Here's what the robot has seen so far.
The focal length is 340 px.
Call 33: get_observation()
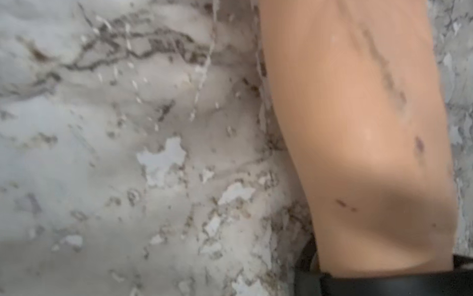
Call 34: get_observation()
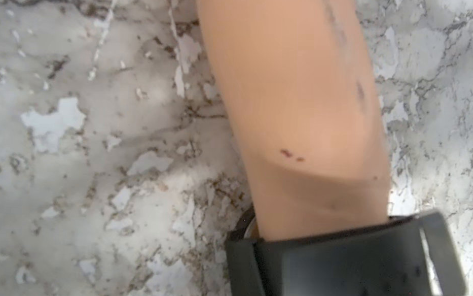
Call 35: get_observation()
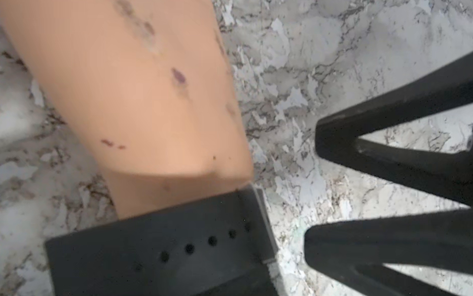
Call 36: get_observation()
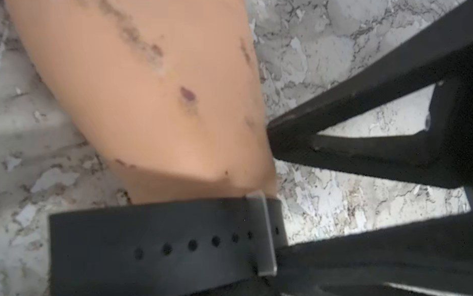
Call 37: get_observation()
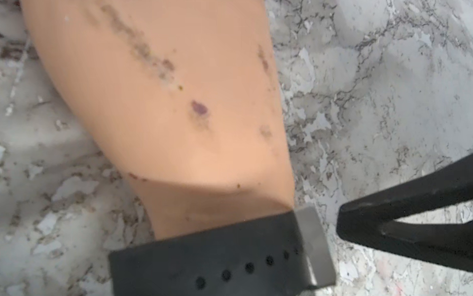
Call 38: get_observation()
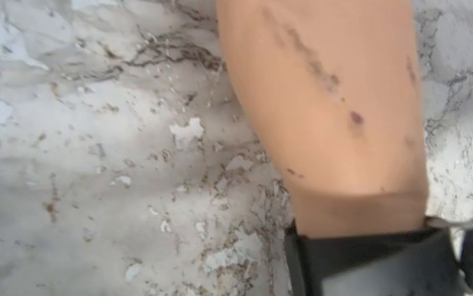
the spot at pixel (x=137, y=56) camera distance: 0.14 m.
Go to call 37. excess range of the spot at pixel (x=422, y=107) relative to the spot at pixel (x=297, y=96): 0.09 m.
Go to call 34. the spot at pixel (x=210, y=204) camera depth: 0.12 m.
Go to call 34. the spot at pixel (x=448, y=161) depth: 0.21 m.
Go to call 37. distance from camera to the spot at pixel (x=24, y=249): 0.10 m.
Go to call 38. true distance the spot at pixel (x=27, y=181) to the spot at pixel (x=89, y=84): 0.04 m.
